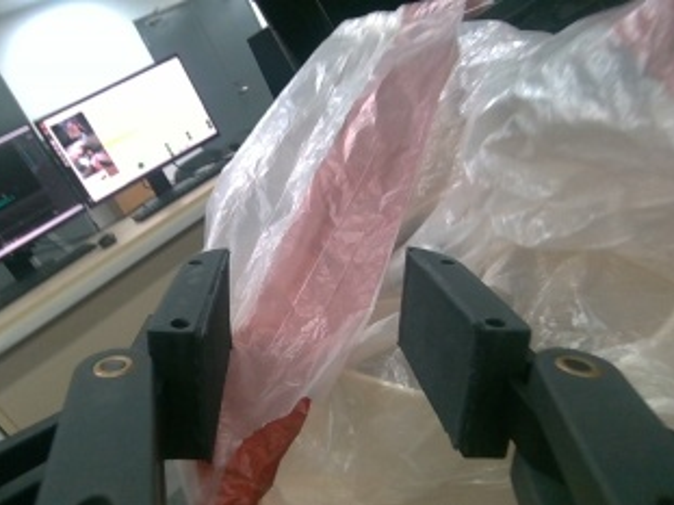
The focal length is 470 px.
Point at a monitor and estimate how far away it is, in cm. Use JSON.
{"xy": [139, 124], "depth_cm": 177.8}
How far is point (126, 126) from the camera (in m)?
1.756
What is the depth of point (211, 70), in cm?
480.2
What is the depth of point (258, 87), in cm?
511.5
